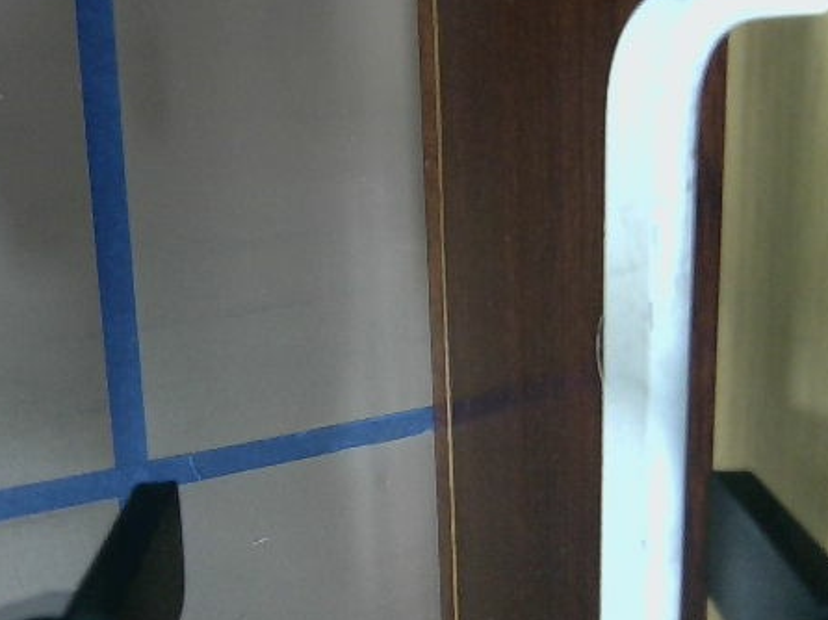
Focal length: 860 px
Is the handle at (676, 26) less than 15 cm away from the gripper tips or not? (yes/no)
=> Yes.
